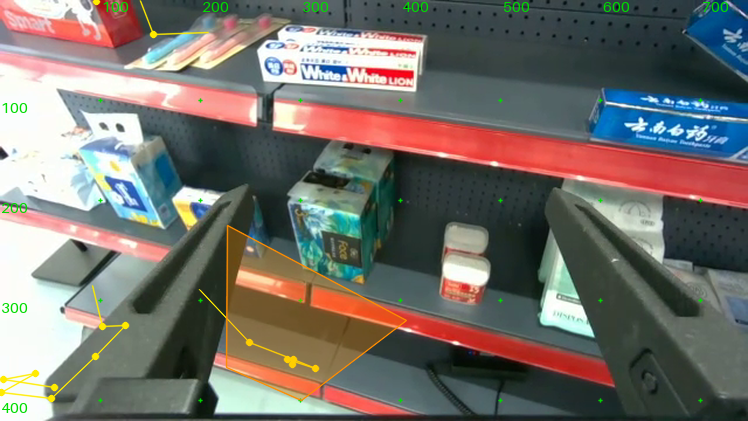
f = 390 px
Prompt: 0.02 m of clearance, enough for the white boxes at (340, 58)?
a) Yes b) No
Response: b

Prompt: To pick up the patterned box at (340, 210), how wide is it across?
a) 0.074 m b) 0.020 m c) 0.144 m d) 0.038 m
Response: c

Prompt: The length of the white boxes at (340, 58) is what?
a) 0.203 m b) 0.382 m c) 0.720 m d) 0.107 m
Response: a

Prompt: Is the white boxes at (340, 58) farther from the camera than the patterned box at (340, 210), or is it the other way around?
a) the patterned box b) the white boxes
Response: a

